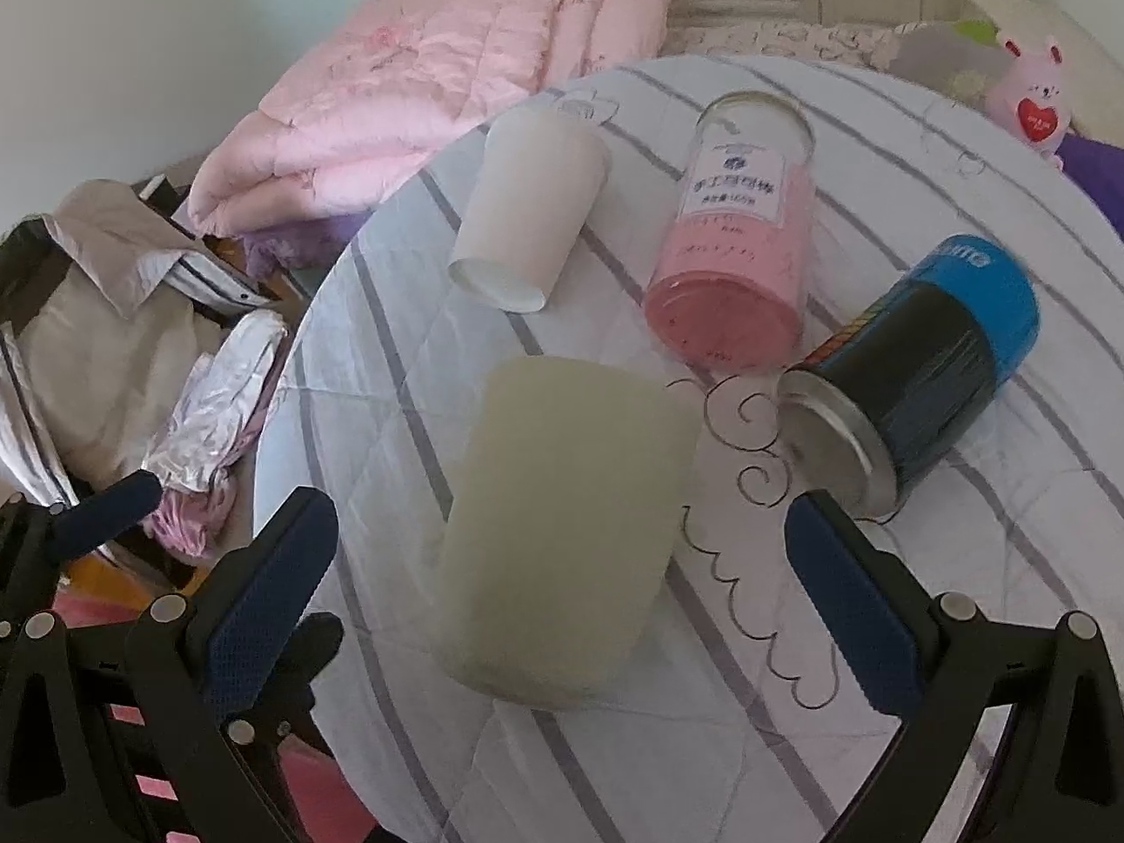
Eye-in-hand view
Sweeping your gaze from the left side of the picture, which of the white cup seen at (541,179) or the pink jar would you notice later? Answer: the pink jar
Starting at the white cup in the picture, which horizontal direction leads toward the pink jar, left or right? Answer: right
